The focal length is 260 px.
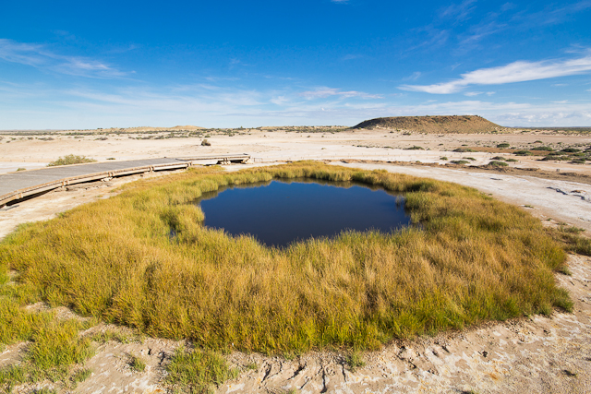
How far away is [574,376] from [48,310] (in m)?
7.48

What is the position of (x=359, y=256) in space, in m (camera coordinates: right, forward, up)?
(1.59, 6.32, -1.46)

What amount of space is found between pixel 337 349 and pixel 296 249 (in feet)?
10.8

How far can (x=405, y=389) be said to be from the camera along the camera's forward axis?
297 cm

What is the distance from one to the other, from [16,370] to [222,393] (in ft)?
7.84

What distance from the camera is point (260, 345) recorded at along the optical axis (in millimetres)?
3506

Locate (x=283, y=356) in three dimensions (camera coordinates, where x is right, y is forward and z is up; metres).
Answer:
(-0.15, 3.41, -2.13)

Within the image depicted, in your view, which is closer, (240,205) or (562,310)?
(562,310)

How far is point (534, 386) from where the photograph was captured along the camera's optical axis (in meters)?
2.97

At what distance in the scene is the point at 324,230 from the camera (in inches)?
370

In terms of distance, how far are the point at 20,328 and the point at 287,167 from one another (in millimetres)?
18951

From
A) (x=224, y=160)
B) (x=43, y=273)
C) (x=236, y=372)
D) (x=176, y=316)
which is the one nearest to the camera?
(x=236, y=372)

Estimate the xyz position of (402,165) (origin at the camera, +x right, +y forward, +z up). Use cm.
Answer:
(1008, 2411, 297)

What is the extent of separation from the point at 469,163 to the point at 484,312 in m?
25.8

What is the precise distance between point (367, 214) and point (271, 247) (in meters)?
5.44

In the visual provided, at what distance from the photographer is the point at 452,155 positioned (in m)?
31.9

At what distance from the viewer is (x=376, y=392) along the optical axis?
9.55 ft

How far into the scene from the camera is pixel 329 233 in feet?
29.4

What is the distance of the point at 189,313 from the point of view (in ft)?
12.9

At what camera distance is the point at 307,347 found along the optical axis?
3490 millimetres

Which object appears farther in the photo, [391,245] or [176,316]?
[391,245]

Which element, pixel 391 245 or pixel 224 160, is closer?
pixel 391 245

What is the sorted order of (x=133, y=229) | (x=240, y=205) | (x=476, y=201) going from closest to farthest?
(x=133, y=229)
(x=476, y=201)
(x=240, y=205)
